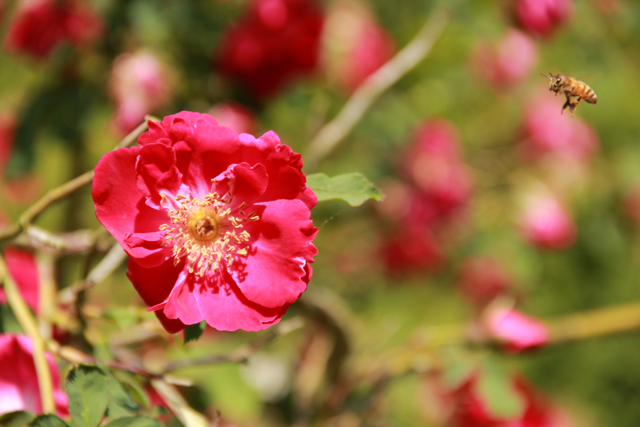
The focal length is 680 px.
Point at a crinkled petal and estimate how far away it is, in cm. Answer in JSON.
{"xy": [126, 205], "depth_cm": 19.2}
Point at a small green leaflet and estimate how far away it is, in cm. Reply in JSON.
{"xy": [343, 187], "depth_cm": 20.3}
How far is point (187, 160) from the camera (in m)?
0.199
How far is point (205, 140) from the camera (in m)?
0.191
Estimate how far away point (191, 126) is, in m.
0.189
